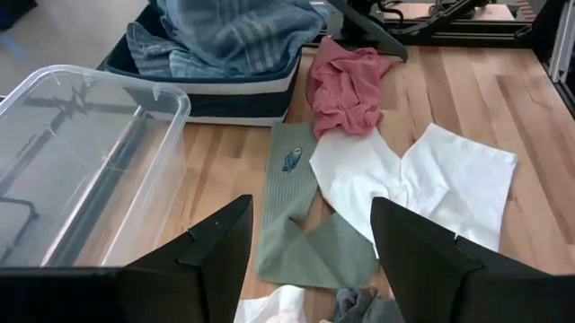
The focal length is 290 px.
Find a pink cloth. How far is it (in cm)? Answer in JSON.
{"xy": [346, 72], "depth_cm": 55.5}
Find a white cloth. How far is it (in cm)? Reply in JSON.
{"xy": [447, 180], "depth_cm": 42.7}
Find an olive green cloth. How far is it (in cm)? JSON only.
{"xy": [324, 258], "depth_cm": 37.1}
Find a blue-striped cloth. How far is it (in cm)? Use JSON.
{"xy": [236, 39], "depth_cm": 43.9}
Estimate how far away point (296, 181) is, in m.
0.44
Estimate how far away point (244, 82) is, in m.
0.43
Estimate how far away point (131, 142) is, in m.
0.49
